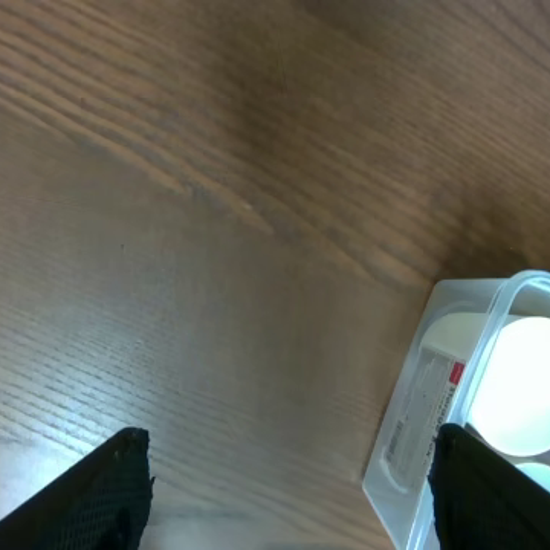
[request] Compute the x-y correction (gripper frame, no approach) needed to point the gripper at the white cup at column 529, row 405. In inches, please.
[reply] right by 5.5 inches, then down by 4.5 inches
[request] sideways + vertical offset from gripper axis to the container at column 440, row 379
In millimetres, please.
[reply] right by 93 millimetres, then down by 107 millimetres
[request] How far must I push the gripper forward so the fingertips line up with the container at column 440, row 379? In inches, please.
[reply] 6.3 inches
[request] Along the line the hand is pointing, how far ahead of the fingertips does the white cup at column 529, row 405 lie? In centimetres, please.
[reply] 14.5 centimetres
